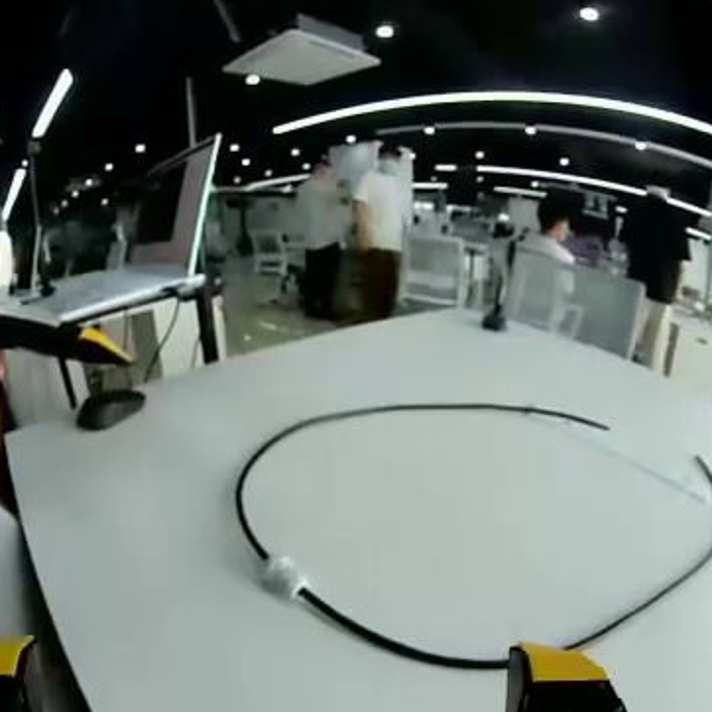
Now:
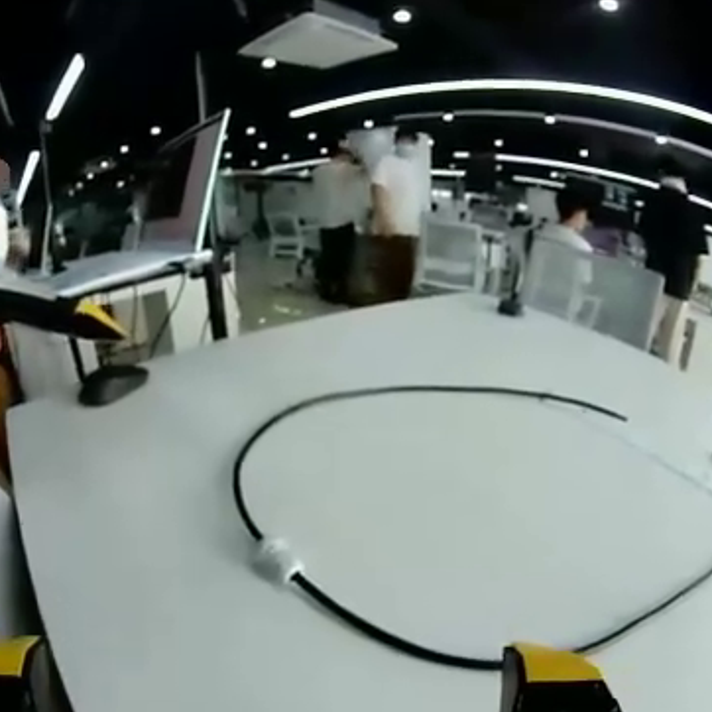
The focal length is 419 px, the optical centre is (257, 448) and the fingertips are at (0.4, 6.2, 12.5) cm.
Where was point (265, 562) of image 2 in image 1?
[272, 579]
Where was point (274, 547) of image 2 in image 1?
[280, 565]
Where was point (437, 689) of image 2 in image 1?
[441, 693]
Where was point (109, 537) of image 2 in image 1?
[119, 560]
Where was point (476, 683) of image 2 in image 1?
[477, 684]
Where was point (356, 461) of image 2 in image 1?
[352, 480]
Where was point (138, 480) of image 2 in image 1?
[143, 504]
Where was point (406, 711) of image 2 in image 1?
out of view
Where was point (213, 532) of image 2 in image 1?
[218, 551]
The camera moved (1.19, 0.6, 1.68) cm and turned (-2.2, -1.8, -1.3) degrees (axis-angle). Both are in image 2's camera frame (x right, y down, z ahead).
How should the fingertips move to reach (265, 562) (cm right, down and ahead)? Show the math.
In image 1: (272, 579)
Lens distortion: small
Without the rotation = (272, 579) rotated by (2.2, 1.8, 1.3) degrees = (282, 562)
Shift in x = 282 - 265 = 17 px
Pixels from centre = 282 - 257 = 25 px
Depth = (focal length * move right - pixels from centre * move ahead) / shift = (419 * 1.19 - 25 * 1.68) / 17 = (498.61 - 42) / 17 = 456.61 / 17 = 26.9 cm
Right of the camera ≈ 0.5 cm
Down from the camera ≈ 7.5 cm
Offset = (right, down, depth) - fingertips = (0.5, 7.5, 26.9) - (0.4, 6.2, 12.5) = (0.1, 1.3, 14.4) cm
Between the fingers? no
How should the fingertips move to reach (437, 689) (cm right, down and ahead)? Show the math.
In image 1: (441, 693)
Lens distortion: too large to triangulate
Depth by eye ≈ 17.8 cm
Right of the camera ≈ 9.4 cm
Down from the camera ≈ 12.6 cm
Offset = (right, down, depth) - fingertips = (9.4, 12.6, 17.8) - (0.4, 6.2, 12.5) = (9.0, 6.4, 5.3) cm
Between the fingers? no
